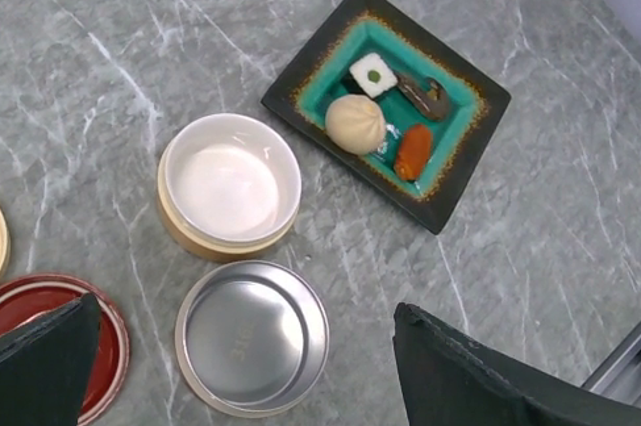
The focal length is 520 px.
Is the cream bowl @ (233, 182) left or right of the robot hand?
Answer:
left
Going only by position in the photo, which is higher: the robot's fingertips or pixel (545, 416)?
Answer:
In the photo, the robot's fingertips appear higher than pixel (545, 416).
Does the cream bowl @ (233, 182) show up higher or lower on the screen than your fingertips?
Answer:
The cream bowl @ (233, 182) is higher in the camera image.
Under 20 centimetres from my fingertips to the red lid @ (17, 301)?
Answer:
No
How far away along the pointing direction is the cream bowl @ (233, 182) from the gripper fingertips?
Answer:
24.7 centimetres ahead.
